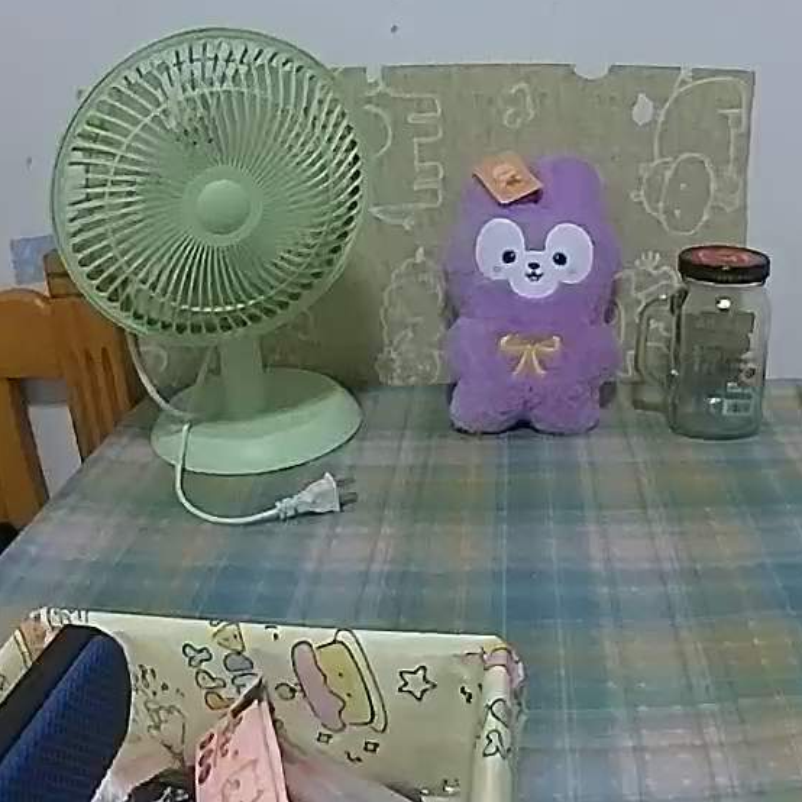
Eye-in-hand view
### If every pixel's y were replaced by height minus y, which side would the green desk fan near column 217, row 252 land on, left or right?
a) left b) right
a

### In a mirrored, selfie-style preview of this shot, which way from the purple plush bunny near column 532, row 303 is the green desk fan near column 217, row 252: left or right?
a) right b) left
a

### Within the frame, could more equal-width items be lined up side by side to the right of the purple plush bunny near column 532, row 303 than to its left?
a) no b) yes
a

